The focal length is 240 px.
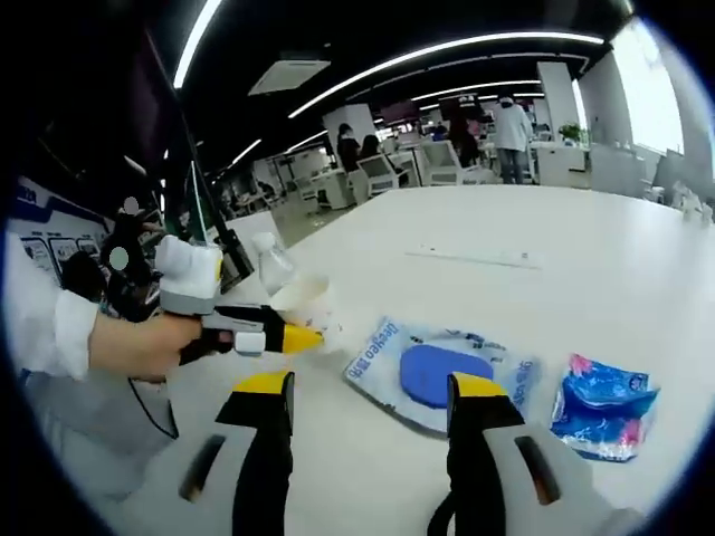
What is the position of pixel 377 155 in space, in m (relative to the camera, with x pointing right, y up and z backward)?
(0.105, 1.401, -2.608)

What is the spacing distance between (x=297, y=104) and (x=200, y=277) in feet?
17.349

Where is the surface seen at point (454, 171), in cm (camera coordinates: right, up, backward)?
(91.6, 107.2, -224.3)

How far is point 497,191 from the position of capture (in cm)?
73.1

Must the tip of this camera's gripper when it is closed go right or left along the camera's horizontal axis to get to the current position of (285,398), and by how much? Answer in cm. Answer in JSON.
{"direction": "left", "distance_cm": 4.5}

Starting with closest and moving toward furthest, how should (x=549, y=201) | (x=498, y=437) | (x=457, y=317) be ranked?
1. (x=498, y=437)
2. (x=457, y=317)
3. (x=549, y=201)

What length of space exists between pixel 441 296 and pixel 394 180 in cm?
265.6

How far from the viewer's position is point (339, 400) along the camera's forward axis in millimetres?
248

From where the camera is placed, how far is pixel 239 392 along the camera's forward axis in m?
0.080

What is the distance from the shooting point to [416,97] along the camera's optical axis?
4.198 meters

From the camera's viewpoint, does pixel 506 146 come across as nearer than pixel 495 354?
No

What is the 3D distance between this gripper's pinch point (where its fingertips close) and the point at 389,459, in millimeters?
131

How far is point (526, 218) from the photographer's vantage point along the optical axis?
500 mm

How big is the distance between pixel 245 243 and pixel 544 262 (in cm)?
212.1

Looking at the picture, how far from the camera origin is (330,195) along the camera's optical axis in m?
4.240

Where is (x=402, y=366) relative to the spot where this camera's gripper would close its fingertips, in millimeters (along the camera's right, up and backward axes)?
(29, -55, -129)

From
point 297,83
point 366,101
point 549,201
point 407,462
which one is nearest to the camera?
point 407,462

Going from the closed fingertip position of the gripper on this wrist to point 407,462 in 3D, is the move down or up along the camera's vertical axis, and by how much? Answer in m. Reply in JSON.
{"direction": "down", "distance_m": 0.122}

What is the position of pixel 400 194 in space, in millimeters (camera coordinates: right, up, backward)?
(143, 342, -1005)

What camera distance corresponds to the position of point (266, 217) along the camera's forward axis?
1.992m

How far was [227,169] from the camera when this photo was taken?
14.944ft

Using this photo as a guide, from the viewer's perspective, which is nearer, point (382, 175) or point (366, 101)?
point (382, 175)

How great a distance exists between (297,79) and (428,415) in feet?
12.536

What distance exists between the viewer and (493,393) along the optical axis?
8.0cm

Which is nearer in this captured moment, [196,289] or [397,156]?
[196,289]

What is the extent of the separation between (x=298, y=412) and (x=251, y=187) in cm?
590.2

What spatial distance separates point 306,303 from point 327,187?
4.296m
